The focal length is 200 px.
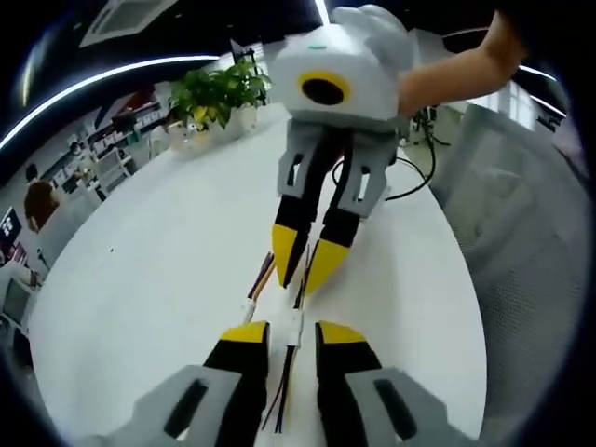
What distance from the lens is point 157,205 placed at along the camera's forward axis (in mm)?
376

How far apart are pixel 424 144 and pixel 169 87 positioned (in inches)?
241.38

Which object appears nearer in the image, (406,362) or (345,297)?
(406,362)

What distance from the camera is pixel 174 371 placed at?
0.122 meters

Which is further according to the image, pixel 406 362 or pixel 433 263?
pixel 433 263

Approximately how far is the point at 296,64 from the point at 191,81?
0.667 meters

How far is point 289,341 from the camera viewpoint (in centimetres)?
14.4

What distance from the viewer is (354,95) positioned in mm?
85

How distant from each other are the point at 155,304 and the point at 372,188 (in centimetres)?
25.9

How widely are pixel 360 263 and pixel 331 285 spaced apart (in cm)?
4.0

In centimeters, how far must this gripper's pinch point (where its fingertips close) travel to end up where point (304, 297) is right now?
5.3

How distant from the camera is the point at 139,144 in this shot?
66.43 inches

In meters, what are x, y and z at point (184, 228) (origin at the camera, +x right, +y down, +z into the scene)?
(-0.183, -0.001, 0.285)

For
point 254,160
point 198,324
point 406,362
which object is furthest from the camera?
point 254,160

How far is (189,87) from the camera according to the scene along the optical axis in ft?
1.508

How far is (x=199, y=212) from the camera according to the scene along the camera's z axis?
1.026 ft

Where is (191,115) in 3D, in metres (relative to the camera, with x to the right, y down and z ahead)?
(-0.398, -0.427, 0.575)

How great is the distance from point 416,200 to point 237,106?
628mm

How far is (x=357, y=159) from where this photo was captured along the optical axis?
0.127 meters

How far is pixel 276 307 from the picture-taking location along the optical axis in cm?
17.0

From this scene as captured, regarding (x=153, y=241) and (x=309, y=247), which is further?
(x=153, y=241)

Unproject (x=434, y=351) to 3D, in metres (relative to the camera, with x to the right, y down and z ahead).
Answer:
(0.114, 0.102, 0.109)

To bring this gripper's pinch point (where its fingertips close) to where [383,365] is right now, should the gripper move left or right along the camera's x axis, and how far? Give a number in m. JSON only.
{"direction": "right", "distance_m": 0.070}

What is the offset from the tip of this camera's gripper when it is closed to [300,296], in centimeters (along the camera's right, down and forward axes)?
(0.6, 1.2, 5.0)

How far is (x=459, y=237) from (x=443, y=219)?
0.052m

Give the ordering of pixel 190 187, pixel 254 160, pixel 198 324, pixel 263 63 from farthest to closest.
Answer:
1. pixel 263 63
2. pixel 254 160
3. pixel 190 187
4. pixel 198 324

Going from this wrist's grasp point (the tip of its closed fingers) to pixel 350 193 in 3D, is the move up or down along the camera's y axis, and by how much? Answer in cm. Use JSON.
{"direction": "up", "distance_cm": 7.5}
